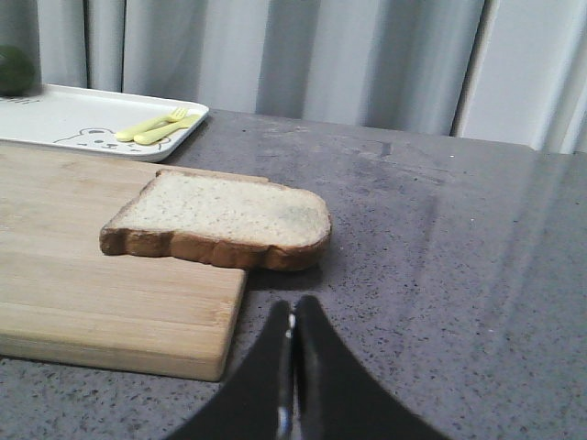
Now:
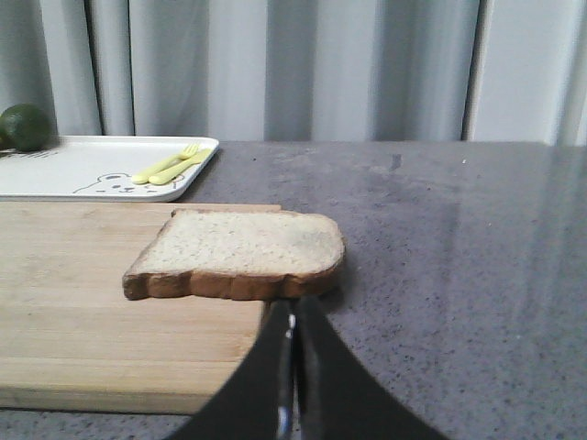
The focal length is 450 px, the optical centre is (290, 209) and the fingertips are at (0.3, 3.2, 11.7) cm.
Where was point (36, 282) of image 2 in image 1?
[7, 227]
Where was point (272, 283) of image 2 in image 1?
[255, 253]
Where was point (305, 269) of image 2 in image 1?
[290, 243]
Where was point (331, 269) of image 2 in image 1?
[315, 245]
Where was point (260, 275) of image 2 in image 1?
[243, 243]
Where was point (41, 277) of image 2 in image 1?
[13, 222]
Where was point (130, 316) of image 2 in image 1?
[105, 271]
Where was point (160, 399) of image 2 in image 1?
[129, 356]
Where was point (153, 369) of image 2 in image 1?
[125, 326]
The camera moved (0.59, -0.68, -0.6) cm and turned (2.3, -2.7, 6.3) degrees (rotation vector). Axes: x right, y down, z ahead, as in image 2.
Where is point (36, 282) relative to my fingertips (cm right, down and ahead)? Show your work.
Same point in image 1: (7, 227)
Lens distortion: small
Without the rotation = (7, 227) rotated by (-2.3, 2.7, -6.3) degrees = (39, 273)
Parallax in y = 273 − 282 = -9 px, too small to triangulate
Depth by eye ≈ 30.5 cm
Right of the camera ≈ -17.0 cm
Down from the camera ≈ 4.9 cm
Offset = (right, down, depth) − fingertips = (-17.0, 4.9, 30.5) − (0.3, 3.2, 11.7) = (-17.3, 1.7, 18.8) cm
Would closing now pinch that exact spot? no
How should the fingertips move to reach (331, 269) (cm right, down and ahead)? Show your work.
Same point in image 1: (315, 245)
Lens distortion: small
Without the rotation = (315, 245) rotated by (-2.3, 2.7, -6.3) degrees = (341, 259)
Parallax in x = 341 − 331 = 10 px
Pixels from centre = 341 − 290 = 51 px
Depth = (focal length × move right − pixels from centre × move ahead) ÷ parallax = (450 × 0.59 − 51 × (-0.6)) ÷ 10 = (265.5 − (-30.6)) ÷ 10 = 296.1 ÷ 10 = 29.6 cm
Right of the camera = (x − centre x) × depth ÷ focal length = (331 − 290) × 29.6 ÷ 450 = 2.7 cm
Down from the camera = (y − centre y) × depth ÷ focal length = (269 − 209) × 29.6 ÷ 450 = 3.9 cm
Offset = (right, down, depth) − fingertips = (2.7, 3.9, 29.6) − (0.3, 3.2, 11.7) = (2.4, 0.7, 17.9) cm
Would closing now pinch that exact spot? no
